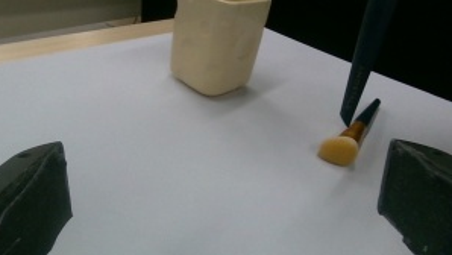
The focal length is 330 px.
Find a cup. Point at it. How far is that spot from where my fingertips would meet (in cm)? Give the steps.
Where the fingertips would meet: at (219, 154), depth ≈ 11.4 cm
Cup: at (223, 9), depth ≈ 31.7 cm
Ahead = object depth - fingertip depth = 31.7 - 11.4 = 20.3 cm
Right of the fingertips ≈ 2.1 cm
Down from the fingertips ≈ -12.6 cm
Total distance = √(ahead² + right² + down²) = √(20.3² + 2.1² + (-12.6)²) = 24.0 cm
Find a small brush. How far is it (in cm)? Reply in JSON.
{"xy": [339, 149], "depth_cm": 30.6}
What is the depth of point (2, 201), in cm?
6.4
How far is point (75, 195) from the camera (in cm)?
23.4
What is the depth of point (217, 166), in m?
0.28
